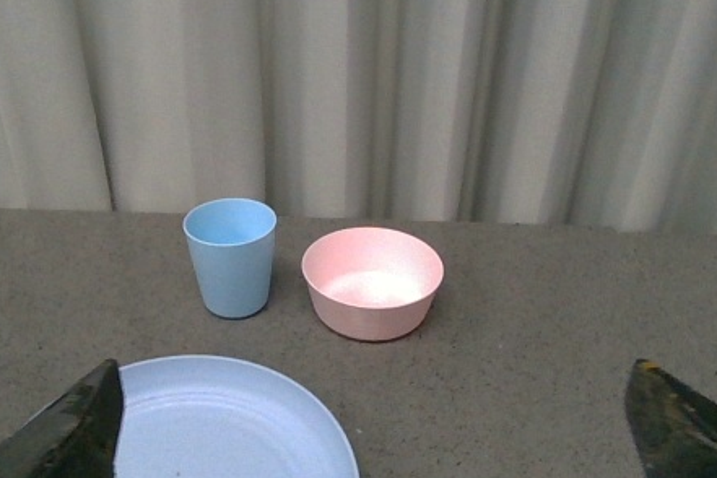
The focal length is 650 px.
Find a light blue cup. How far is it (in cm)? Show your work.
Pixel: (230, 231)
Edges: (230, 199), (230, 317)
Apparent size = 317 - 199 = 118 px
Actual size ≈ 10.7 cm
Distance from the camera = focal length × actual size / apparent size = 650 × 10.7 / 118 = 58.9 cm
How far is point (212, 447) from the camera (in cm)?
42.9
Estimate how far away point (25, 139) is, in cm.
68.1
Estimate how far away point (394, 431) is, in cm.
44.9
